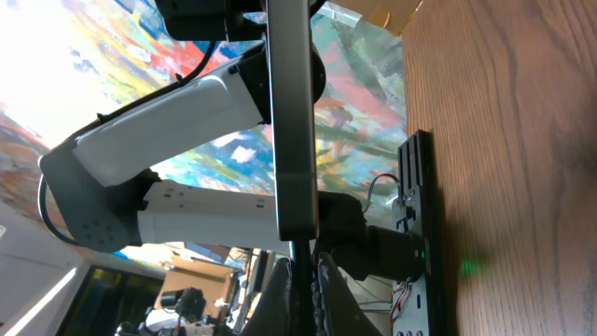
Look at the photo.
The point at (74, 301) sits 4065 mm from the camera.
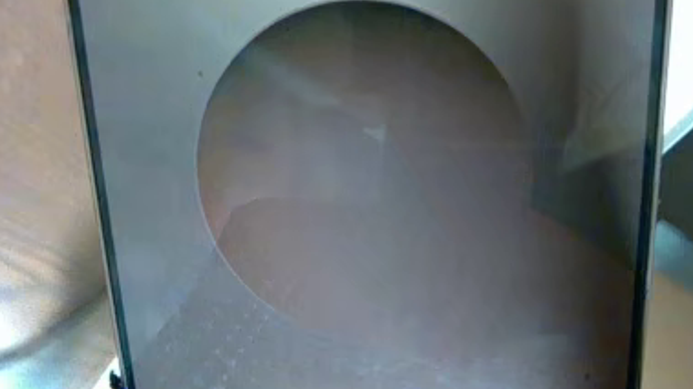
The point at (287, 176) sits 84 mm from the camera.
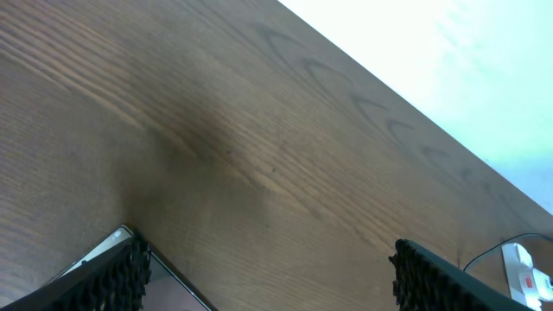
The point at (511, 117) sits 586 mm from the camera.
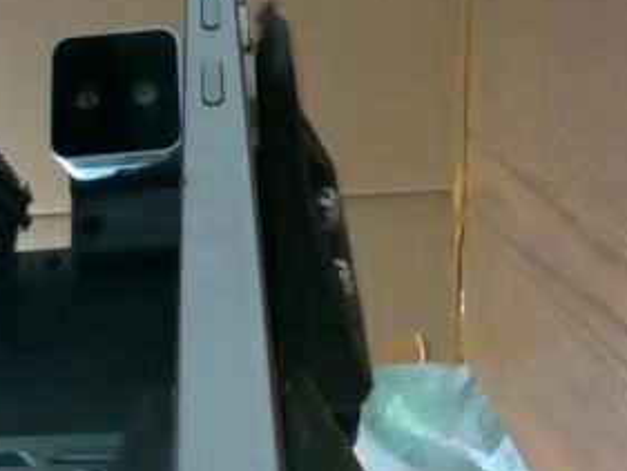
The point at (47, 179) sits 763 mm from the camera.
